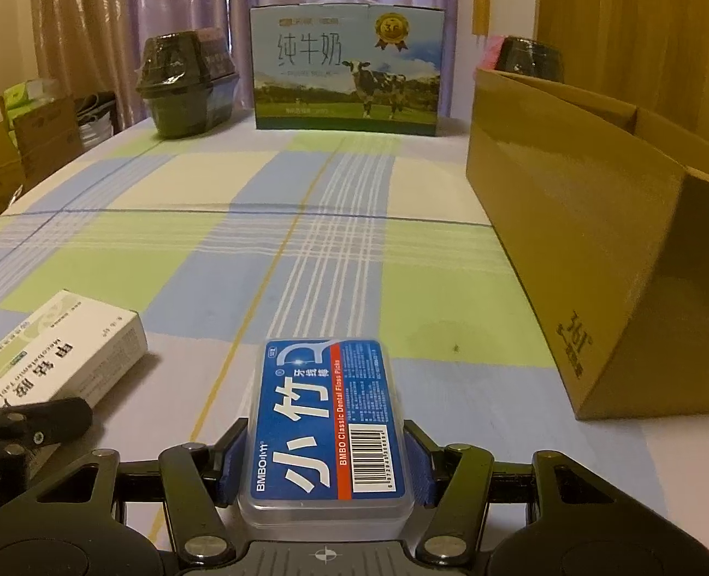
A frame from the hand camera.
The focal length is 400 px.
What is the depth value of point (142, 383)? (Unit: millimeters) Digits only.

184

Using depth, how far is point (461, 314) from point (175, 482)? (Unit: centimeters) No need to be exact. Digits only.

20

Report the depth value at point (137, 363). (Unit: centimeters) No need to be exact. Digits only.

20

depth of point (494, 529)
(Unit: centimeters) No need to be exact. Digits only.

12

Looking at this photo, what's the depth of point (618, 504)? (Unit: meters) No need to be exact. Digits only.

0.06

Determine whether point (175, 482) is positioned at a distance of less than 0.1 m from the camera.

yes

